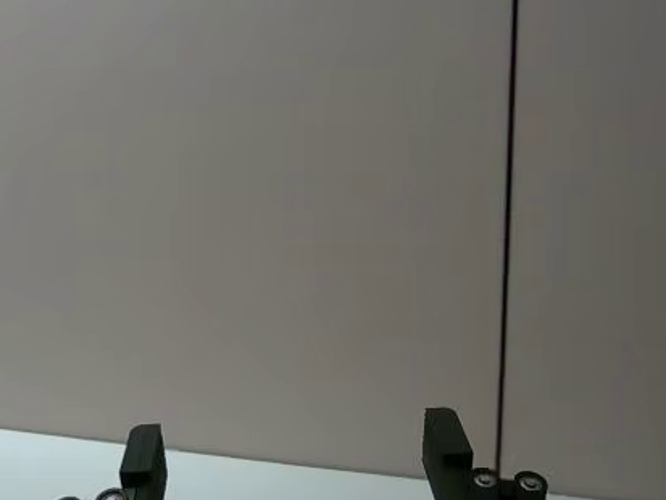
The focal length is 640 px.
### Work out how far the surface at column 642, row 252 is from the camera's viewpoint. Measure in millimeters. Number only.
443

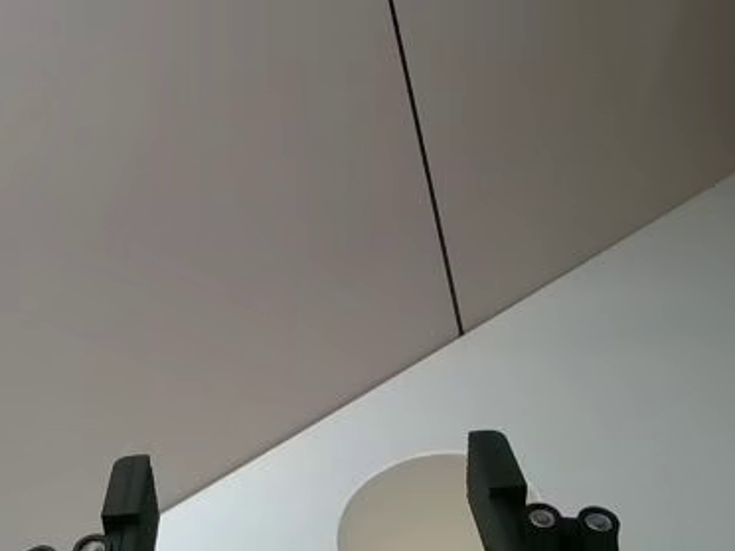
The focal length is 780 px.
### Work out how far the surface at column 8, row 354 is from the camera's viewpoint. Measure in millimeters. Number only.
443

